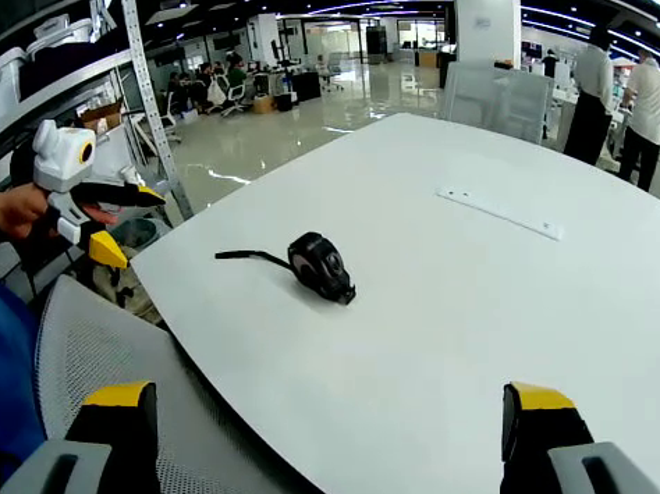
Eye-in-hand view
the tape measure @ x=323, y=265 range from camera - 40.1 cm
camera range to pixel x=224, y=52 - 509.7 cm
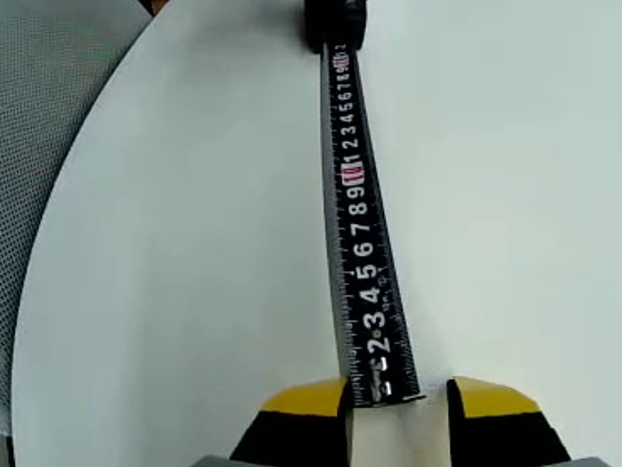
pixel x=594, y=59 range from camera - 20.6 cm
camera range to the blade @ x=363, y=223 - 14.9 cm
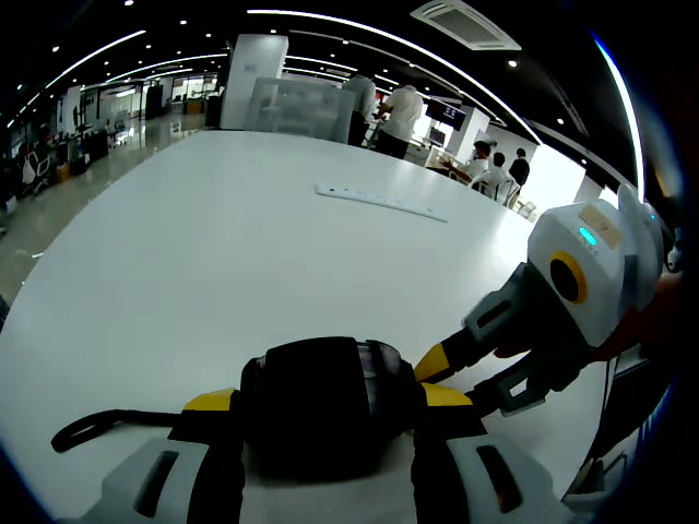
the tape measure @ x=329, y=405 range from camera - 6.6 cm
camera range to pixel x=265, y=153 - 48.3 cm
